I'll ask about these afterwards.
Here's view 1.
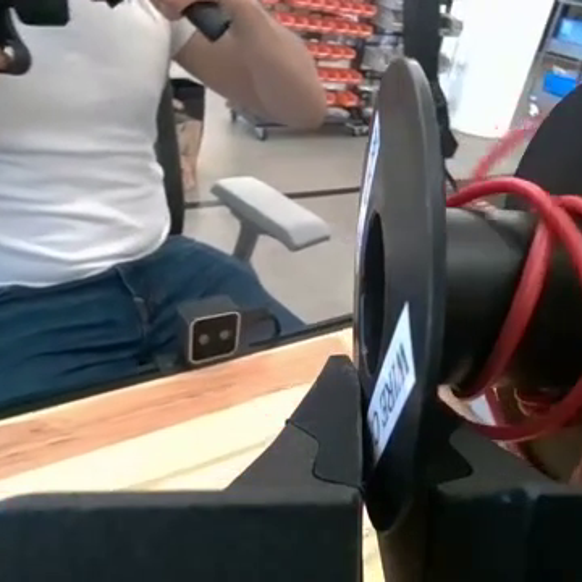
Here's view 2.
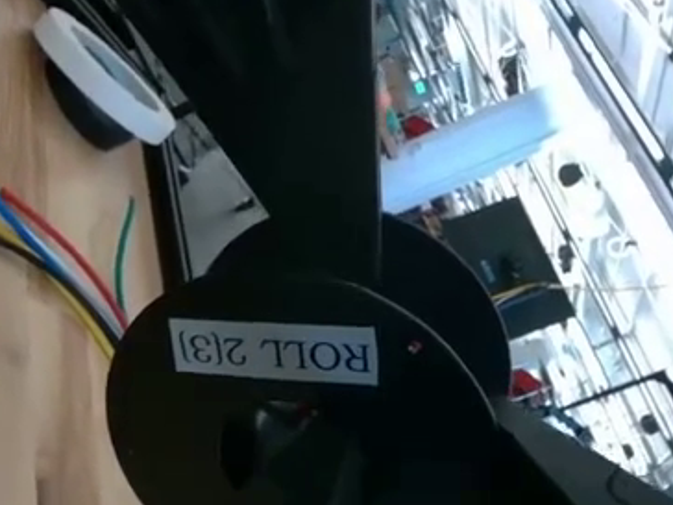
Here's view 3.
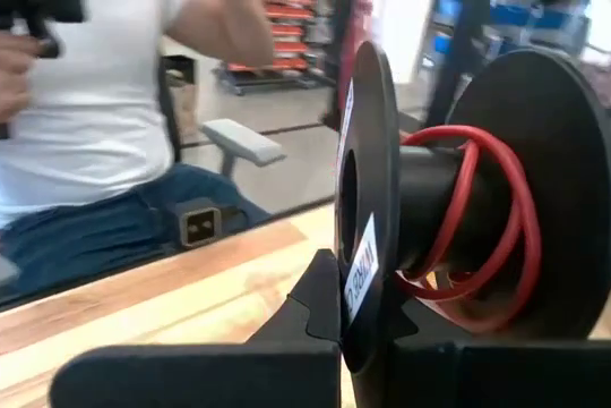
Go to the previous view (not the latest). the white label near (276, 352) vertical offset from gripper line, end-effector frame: up by 2 cm
